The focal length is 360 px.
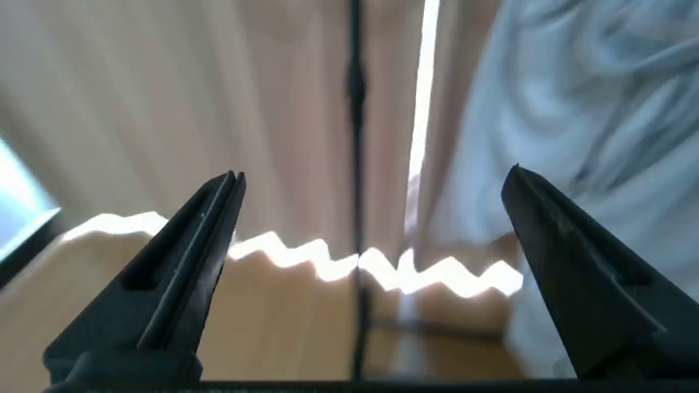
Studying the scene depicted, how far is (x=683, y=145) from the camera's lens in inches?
13.88

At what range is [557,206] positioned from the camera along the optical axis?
0.365 feet

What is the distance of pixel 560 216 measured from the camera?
0.11m
